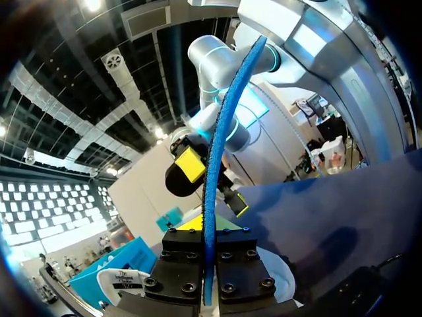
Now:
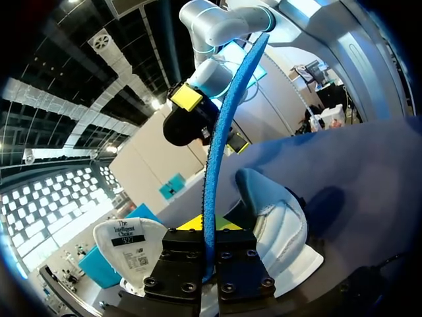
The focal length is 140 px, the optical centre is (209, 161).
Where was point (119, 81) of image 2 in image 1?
[126, 105]
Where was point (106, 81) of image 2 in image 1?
[114, 102]
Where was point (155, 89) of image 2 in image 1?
[160, 118]
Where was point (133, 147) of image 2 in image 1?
[133, 174]
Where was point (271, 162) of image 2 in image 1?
[271, 209]
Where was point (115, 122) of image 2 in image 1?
[118, 145]
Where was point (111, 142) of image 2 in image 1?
[112, 164]
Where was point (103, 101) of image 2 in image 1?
[108, 122]
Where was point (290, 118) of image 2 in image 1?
[290, 154]
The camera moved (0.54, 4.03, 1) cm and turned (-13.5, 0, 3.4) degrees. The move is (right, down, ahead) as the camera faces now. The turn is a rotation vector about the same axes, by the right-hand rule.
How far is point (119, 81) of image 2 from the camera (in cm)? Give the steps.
Match in image 1: (126, 105)
Lens distortion: too large to triangulate
Estimated depth ≈ 311.8 cm
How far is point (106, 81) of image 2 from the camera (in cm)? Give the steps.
Match in image 1: (114, 102)
Lens distortion: too large to triangulate
Estimated depth ≈ 277.7 cm
